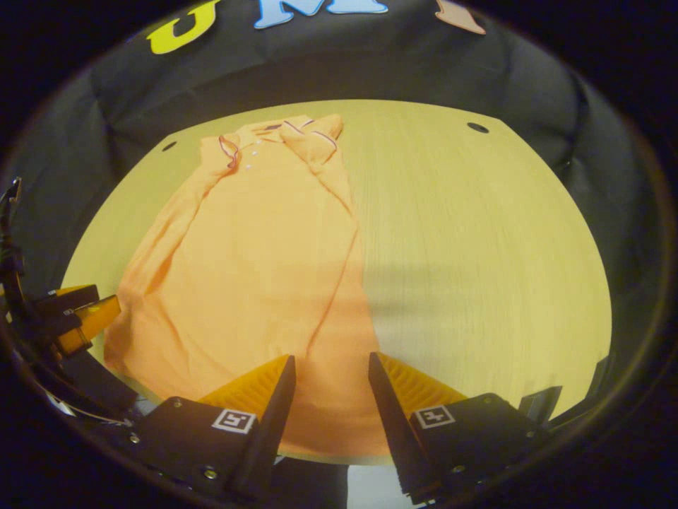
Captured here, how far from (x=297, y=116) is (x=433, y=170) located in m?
0.378

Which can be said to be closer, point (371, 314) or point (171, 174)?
point (371, 314)

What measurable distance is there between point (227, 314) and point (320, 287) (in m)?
0.088

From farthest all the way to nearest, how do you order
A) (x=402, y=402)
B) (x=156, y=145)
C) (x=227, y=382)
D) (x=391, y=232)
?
1. (x=156, y=145)
2. (x=391, y=232)
3. (x=227, y=382)
4. (x=402, y=402)

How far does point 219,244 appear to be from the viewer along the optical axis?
221mm

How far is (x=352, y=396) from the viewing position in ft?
0.444

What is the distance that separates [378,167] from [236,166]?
22.0 cm

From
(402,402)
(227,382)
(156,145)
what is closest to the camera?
(402,402)

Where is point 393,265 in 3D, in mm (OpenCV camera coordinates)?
(48, 11, 192)

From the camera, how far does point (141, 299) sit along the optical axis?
0.601 feet

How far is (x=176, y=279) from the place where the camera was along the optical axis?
199 millimetres

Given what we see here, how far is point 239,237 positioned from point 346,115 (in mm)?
401

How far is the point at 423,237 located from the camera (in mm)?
206

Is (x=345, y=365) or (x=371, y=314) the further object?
(x=371, y=314)

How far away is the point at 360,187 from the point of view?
252 millimetres

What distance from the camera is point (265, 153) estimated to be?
1.059 ft

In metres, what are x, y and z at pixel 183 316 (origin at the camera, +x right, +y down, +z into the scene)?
(-0.151, 0.068, 0.176)

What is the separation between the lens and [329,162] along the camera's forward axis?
27.5cm

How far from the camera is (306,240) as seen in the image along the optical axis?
0.701ft

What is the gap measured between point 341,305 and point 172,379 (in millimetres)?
185

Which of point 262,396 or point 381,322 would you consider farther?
point 381,322

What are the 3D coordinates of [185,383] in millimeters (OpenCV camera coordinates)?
(-138, 132, 137)
